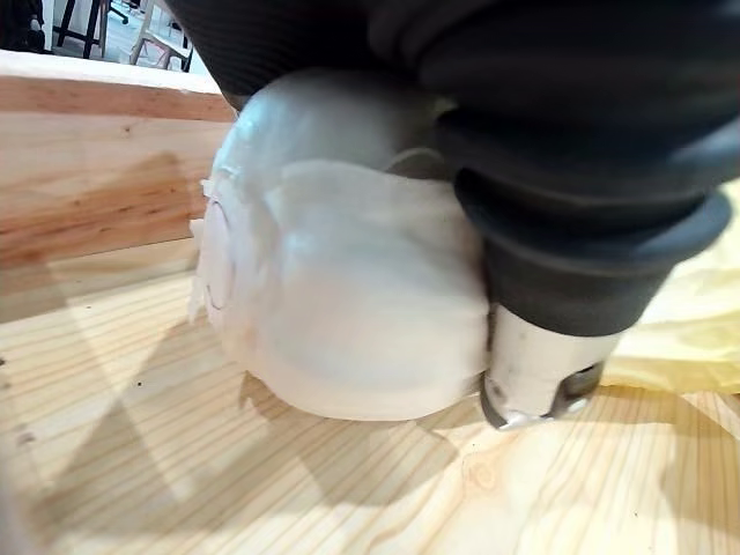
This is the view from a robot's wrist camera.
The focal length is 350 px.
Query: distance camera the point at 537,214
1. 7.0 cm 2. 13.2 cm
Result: 1.
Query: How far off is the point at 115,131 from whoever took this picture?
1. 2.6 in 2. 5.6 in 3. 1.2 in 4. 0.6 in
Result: 2.
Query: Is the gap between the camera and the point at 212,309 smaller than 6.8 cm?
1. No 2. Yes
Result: 1.
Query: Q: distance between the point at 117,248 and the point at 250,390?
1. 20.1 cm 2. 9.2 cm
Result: 2.
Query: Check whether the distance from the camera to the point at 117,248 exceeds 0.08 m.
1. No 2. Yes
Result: 2.
